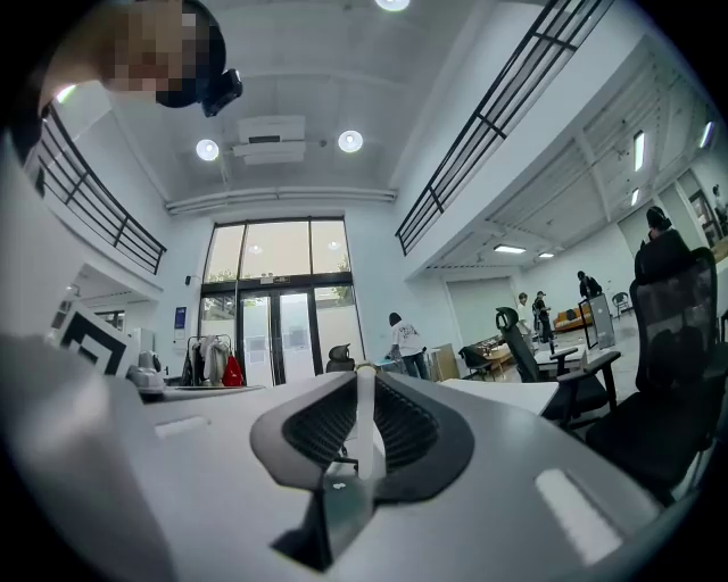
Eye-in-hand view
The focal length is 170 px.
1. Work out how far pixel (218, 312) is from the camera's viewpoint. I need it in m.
Approximately 3.038 m
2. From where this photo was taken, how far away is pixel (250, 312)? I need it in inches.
Approximately 126.4 in
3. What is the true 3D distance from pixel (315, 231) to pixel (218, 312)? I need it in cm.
Approximately 297.7 cm
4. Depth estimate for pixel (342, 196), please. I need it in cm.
Approximately 402.1 cm
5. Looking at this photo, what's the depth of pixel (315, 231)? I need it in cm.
Approximately 420.1 cm
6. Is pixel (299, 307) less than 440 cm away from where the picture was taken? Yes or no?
Yes
